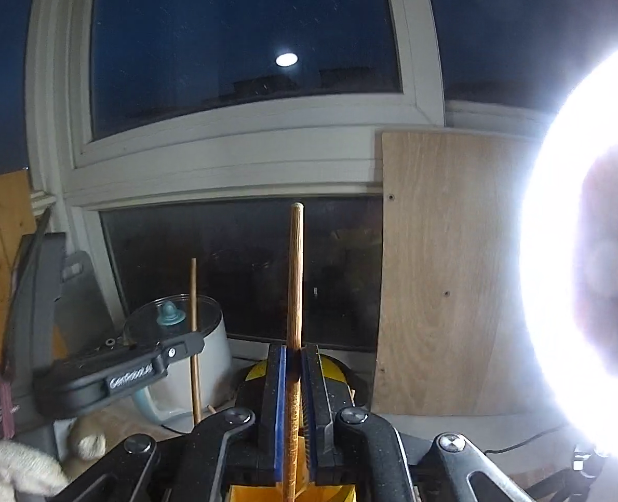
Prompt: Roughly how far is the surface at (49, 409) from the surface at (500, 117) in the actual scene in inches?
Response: Approximately 22.8 inches.

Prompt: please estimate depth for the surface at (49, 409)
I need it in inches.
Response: Approximately 4.1 inches.

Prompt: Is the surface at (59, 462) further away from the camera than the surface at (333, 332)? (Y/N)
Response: N.

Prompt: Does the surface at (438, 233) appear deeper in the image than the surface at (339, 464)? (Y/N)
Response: Y.

